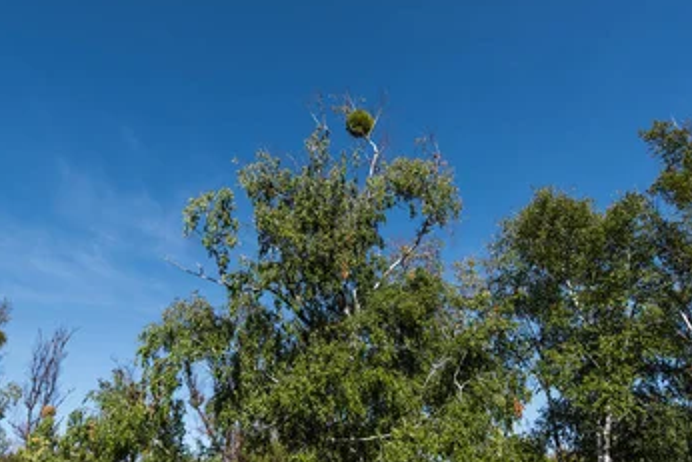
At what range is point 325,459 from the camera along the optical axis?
44.8 feet

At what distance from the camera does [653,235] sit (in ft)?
72.5

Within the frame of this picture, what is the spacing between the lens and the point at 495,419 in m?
14.1

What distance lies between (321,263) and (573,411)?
15.8 meters

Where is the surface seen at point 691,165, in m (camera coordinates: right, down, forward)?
(15.00, -2.79, 23.14)

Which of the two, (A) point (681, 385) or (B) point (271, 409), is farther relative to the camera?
(A) point (681, 385)

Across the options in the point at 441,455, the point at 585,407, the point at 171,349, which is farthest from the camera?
the point at 585,407

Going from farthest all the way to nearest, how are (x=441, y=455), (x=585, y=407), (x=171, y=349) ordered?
1. (x=585, y=407)
2. (x=171, y=349)
3. (x=441, y=455)

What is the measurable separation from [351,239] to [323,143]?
3397mm

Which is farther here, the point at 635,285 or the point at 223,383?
the point at 635,285

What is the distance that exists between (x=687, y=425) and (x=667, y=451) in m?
1.50

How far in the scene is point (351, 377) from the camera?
13.1 metres

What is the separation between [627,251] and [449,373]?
12227 millimetres

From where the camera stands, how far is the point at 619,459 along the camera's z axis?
25.3 meters

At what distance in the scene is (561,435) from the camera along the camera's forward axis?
2535 centimetres

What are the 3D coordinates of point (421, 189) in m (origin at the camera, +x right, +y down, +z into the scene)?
(2.42, -1.28, 17.31)

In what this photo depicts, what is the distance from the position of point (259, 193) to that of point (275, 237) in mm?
1678

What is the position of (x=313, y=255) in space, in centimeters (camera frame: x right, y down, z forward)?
(-98, 78, 1617)

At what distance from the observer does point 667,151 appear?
23.8 meters

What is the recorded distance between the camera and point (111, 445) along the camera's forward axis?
1449cm

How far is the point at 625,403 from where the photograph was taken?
63.3ft

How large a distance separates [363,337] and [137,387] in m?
7.94
